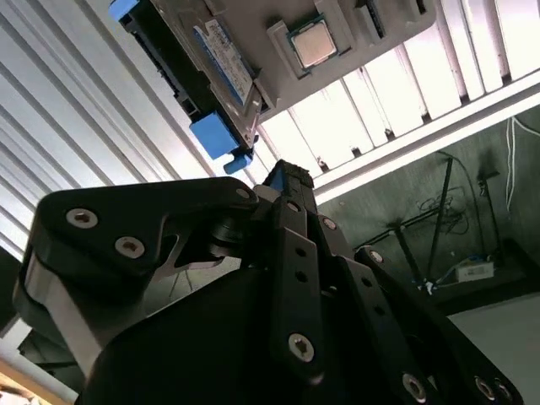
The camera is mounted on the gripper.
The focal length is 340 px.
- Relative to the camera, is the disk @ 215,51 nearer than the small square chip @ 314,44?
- yes
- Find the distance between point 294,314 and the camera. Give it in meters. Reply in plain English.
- I'd estimate 0.071 meters.
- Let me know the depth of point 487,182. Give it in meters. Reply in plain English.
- It's roughly 1.287 meters from the lens.
